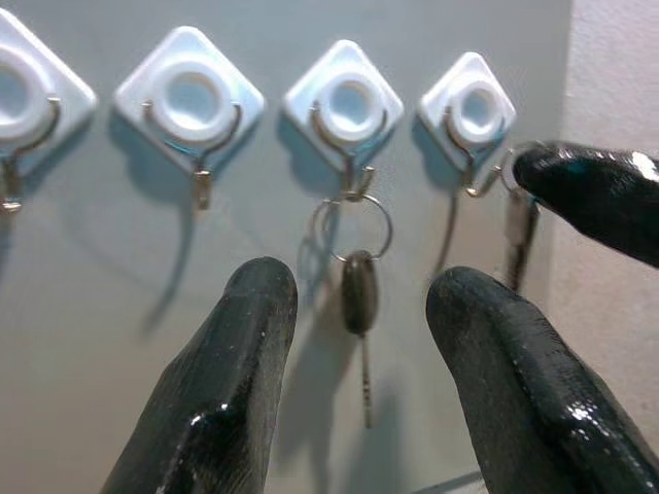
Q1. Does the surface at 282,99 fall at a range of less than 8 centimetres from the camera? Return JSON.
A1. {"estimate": false}

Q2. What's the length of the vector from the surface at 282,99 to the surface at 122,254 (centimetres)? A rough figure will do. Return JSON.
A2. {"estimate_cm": 8}

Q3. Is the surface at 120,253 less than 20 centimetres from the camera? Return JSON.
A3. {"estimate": true}

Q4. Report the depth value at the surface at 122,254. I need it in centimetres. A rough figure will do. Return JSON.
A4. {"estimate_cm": 16}

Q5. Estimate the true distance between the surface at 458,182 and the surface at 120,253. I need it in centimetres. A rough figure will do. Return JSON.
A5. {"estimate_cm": 15}

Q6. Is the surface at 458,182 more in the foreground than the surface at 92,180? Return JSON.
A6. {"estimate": false}

